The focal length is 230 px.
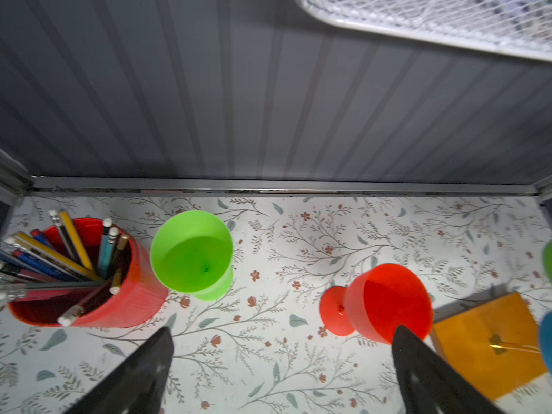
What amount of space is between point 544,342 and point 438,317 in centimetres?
18.9

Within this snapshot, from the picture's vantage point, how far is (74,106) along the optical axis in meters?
0.320

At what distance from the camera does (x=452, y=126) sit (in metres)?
0.394

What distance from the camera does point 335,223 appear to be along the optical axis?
0.466 meters

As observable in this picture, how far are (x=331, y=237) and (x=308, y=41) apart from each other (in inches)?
12.13

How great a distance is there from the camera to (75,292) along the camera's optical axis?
0.831 ft

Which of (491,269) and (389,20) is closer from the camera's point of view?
(389,20)

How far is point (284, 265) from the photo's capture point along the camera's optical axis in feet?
1.374

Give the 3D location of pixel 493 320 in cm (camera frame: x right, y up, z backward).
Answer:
(39.4, -19.3, -41.0)

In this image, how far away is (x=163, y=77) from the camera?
28.9 cm

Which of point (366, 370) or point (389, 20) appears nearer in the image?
point (389, 20)

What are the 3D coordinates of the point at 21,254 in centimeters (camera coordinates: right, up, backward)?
(-24.3, -4.3, -22.8)

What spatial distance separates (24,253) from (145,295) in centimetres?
11.6

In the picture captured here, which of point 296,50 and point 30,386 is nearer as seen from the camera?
point 296,50

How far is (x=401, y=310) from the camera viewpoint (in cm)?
29.2

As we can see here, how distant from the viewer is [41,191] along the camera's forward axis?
1.405 feet

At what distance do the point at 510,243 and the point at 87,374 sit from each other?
2.682 feet
